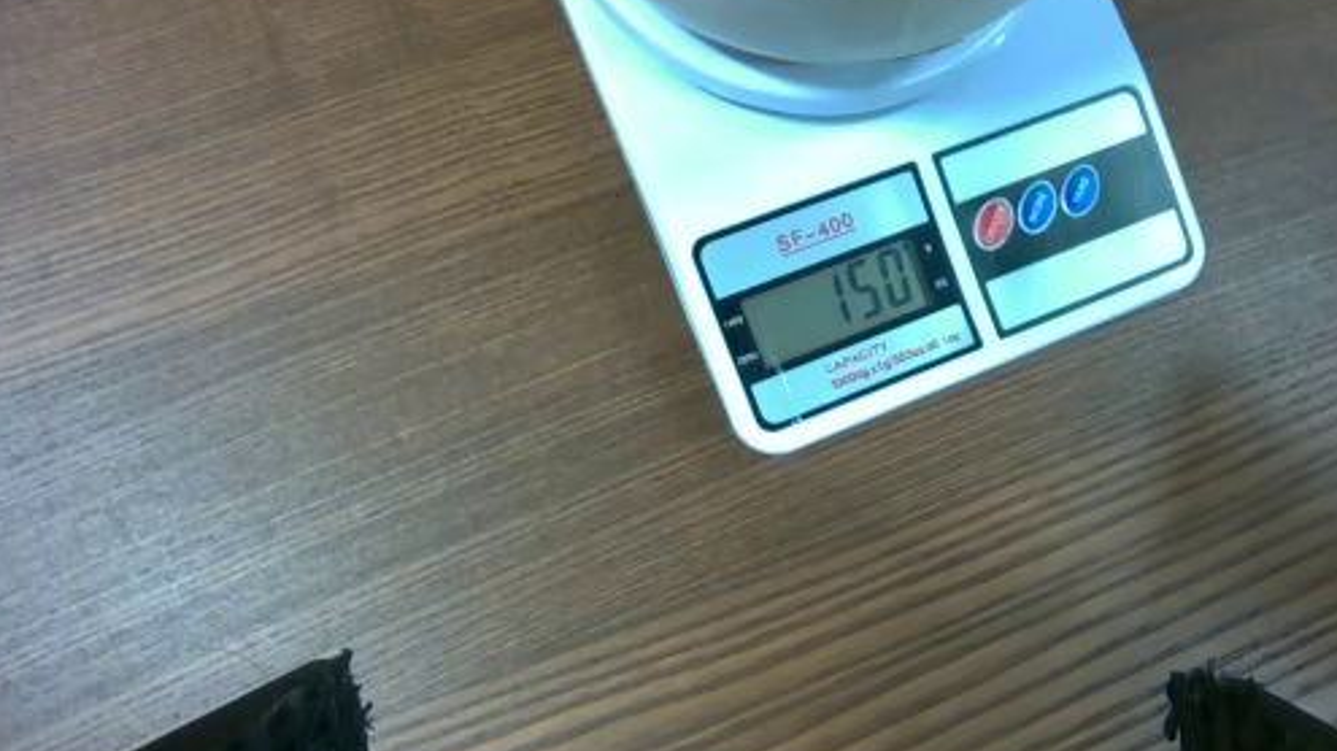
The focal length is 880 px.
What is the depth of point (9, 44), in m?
0.236
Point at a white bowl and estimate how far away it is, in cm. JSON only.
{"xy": [792, 14], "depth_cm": 17.3}
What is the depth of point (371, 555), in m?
0.234
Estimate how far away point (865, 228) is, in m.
0.241
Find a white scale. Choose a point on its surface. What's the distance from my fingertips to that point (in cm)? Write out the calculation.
Where the fingertips would meet: at (782, 715), depth ≈ 9.5 cm
White scale: at (925, 212), depth ≈ 24.4 cm
Ahead = object depth - fingertip depth = 24.4 - 9.5 = 14.9 cm
Right of the fingertips ≈ 3.8 cm
Down from the fingertips ≈ -8.7 cm
Total distance = √(ahead² + right² + down²) = √(14.9² + 3.8² + (-8.7)²) = 17.7 cm
